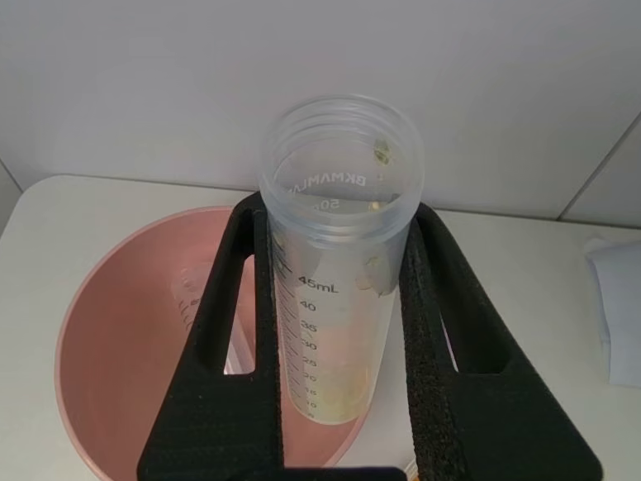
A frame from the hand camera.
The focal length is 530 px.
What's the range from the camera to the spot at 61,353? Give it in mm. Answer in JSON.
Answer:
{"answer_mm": 238}
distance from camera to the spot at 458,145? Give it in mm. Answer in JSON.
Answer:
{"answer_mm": 329}
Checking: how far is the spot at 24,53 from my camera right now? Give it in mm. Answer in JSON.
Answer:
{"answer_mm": 278}
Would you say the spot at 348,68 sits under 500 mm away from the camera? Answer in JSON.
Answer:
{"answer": true}
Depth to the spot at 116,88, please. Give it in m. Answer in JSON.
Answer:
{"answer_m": 0.298}
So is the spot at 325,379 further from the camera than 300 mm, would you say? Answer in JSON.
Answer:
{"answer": false}
